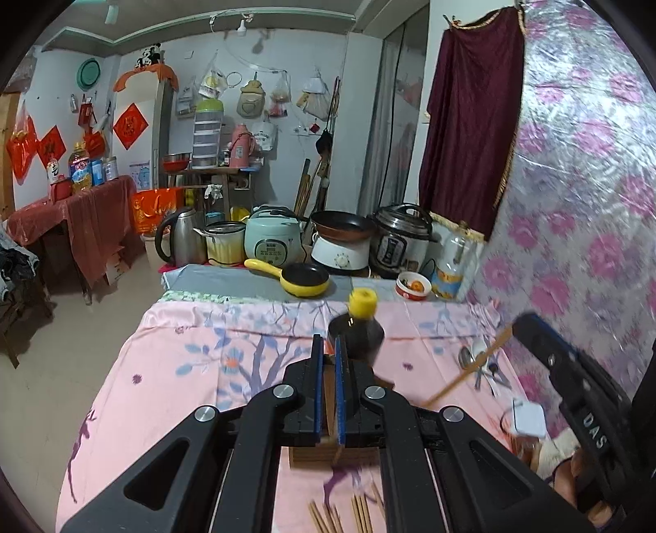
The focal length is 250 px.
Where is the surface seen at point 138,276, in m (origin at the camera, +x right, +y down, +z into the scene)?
(-1.534, -0.021, 1.602)

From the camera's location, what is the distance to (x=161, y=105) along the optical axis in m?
1.477

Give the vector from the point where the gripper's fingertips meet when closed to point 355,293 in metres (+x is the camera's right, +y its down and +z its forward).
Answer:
(0.031, -0.017, 0.171)

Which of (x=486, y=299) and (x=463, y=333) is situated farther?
(x=486, y=299)

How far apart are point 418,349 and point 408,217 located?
569 millimetres

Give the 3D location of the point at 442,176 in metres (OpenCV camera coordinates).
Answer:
(0.485, -0.441, 0.948)

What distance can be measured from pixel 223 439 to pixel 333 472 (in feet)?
1.203

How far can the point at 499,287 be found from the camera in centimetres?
66.1

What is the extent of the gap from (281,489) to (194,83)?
9.199 ft

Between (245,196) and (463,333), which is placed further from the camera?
(245,196)

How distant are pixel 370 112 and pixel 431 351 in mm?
2099

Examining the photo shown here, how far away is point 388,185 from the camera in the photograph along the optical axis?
2017 millimetres

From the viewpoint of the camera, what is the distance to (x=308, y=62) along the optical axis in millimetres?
1691

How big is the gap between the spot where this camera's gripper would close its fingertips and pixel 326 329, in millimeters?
503

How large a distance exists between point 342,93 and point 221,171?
124.0cm

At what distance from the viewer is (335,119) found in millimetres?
1926

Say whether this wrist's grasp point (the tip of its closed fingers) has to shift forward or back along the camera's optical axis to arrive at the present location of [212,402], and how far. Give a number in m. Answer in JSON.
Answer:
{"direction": "forward", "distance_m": 0.263}

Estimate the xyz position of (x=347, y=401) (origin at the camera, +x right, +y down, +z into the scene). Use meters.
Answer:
(0.006, 0.041, 0.077)

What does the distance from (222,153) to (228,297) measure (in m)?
1.716

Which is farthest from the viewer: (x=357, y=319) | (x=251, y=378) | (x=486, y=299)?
(x=486, y=299)

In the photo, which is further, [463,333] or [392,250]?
[392,250]

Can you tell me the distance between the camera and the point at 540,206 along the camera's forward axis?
468 mm

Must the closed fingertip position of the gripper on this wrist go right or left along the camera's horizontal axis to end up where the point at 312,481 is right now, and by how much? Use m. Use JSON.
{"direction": "left", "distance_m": 0.027}

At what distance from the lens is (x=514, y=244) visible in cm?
58.2

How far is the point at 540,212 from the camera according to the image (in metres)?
0.472

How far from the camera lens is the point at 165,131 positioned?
1717 millimetres

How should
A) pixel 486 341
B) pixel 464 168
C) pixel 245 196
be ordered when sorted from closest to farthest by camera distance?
pixel 486 341, pixel 464 168, pixel 245 196
